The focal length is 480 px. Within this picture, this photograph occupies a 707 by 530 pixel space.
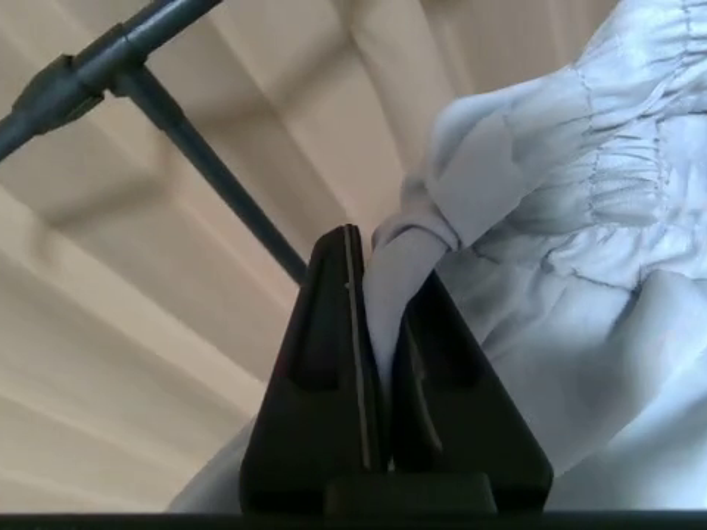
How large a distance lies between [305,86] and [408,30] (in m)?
0.15

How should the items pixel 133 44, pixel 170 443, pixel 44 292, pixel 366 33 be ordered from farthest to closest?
pixel 170 443, pixel 44 292, pixel 366 33, pixel 133 44

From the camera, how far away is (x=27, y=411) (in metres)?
0.74

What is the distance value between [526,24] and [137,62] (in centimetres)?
45.3

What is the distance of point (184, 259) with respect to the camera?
655 millimetres

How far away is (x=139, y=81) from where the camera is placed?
0.33 metres

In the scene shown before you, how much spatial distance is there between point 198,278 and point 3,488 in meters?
0.59

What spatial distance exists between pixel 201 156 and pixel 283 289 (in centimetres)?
41.9

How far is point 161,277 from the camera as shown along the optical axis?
0.64m

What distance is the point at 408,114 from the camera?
577mm

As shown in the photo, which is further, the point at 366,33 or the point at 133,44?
the point at 366,33

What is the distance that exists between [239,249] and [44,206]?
9.99 inches

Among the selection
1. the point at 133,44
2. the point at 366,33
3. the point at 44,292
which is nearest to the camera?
the point at 133,44

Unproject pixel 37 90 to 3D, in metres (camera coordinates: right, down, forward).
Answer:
(-0.214, -0.119, 0.317)

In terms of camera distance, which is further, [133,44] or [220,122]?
[220,122]

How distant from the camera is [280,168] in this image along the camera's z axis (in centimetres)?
62.7

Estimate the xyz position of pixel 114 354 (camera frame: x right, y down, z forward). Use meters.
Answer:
(-0.376, 0.140, 0.742)

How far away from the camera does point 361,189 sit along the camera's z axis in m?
0.70

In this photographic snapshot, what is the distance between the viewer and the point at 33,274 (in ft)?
2.00

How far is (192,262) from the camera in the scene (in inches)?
26.12

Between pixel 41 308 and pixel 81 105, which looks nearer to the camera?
pixel 81 105

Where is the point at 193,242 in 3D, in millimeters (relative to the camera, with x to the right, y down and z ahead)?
(-218, -32, 654)
